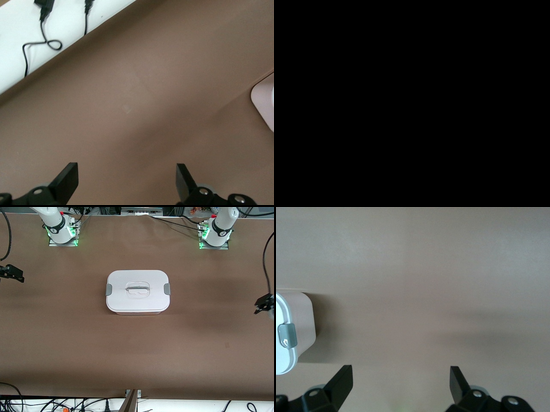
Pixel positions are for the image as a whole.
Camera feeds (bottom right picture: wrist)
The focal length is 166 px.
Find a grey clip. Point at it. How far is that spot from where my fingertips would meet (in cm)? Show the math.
Where the fingertips would meet: at (403, 370), depth ≈ 16.4 cm
Grey clip: at (288, 335), depth ≈ 41.7 cm
Forward = object depth − fingertip depth = 41.7 − 16.4 = 25.3 cm
Right of the fingertips ≈ -31.0 cm
Down from the fingertips ≈ 0.6 cm
Distance = √(forward² + right² + down²) = √(25.3² + (-31.0)² + 0.6²) = 40.0 cm
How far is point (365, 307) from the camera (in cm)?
55.4
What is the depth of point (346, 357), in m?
0.598
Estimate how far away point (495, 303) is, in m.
0.538
